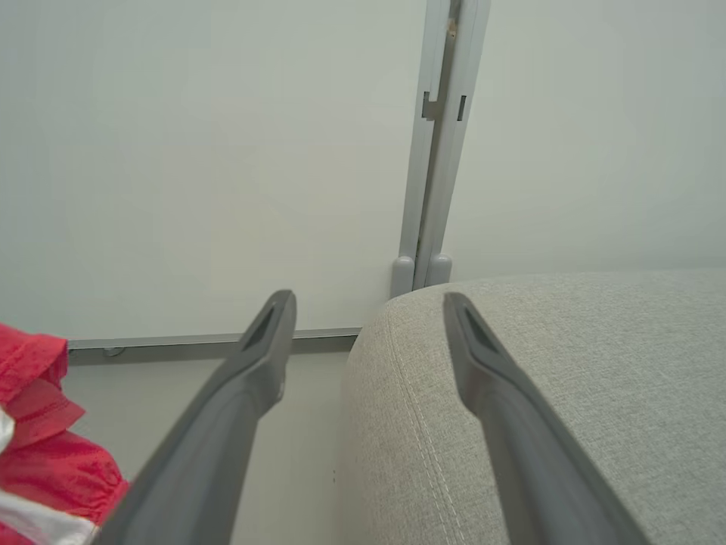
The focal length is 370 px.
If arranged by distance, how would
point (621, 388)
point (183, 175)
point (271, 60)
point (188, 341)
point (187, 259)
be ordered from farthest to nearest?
point (188, 341) > point (187, 259) > point (183, 175) > point (271, 60) > point (621, 388)

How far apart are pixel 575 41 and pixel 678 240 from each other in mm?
468

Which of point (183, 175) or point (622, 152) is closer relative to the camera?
point (183, 175)

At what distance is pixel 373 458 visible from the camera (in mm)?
278

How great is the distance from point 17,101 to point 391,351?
1.875ft

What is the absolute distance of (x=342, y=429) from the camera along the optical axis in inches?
14.99

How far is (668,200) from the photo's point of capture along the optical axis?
679mm

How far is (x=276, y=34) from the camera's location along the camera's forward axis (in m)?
0.466

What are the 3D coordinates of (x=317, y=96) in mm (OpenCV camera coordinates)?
(-64, -245, 511)

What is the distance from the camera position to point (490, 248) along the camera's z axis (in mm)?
681

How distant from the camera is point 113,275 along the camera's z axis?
1.949 ft

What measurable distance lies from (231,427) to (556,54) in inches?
25.52

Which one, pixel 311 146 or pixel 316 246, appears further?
pixel 316 246

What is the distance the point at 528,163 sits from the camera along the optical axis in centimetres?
60.8

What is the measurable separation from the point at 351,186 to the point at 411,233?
5.37 inches

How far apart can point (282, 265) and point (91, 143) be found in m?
0.321

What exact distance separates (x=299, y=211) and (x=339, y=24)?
26.3 centimetres

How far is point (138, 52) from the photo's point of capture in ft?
1.475

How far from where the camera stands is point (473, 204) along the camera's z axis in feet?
2.072

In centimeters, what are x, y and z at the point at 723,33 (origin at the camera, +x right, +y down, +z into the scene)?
(55.0, -36.5, 53.9)

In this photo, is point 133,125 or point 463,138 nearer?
point 133,125

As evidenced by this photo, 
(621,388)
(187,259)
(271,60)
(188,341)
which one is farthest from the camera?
(188,341)

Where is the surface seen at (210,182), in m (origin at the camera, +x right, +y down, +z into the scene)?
(-0.228, -0.134, 0.545)
